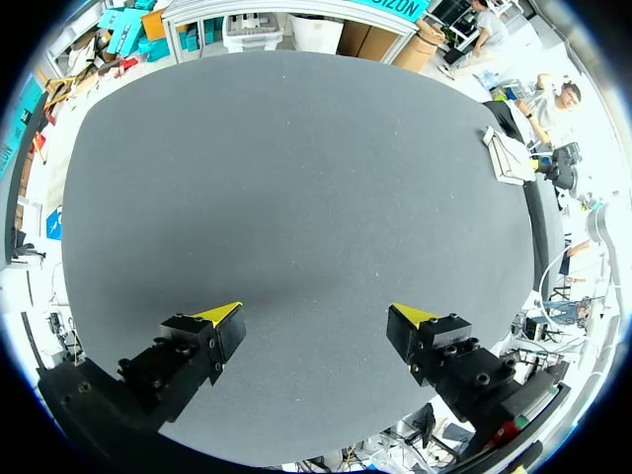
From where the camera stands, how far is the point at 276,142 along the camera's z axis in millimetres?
249

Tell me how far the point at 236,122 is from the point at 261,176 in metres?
0.091

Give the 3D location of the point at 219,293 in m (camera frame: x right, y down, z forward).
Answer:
(-0.108, 0.066, 0.211)

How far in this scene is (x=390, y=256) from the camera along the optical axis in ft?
0.882

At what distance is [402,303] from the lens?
266mm

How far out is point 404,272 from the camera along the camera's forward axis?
272 mm

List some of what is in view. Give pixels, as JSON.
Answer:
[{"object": "bag", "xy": [509, 158]}]

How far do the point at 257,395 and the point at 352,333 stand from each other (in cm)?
15.1

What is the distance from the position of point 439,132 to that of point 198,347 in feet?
1.575

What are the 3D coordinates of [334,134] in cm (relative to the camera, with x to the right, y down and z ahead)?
(2.6, -14.2, 27.1)

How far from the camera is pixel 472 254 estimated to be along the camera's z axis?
31.8 centimetres

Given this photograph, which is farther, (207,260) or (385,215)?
(385,215)

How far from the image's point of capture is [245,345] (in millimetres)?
210

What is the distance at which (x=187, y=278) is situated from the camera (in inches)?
8.00

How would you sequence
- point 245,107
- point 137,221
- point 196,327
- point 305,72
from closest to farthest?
point 196,327, point 137,221, point 245,107, point 305,72

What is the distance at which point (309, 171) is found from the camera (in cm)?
25.5

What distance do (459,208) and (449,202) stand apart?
0.103ft

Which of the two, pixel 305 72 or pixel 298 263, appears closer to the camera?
pixel 298 263
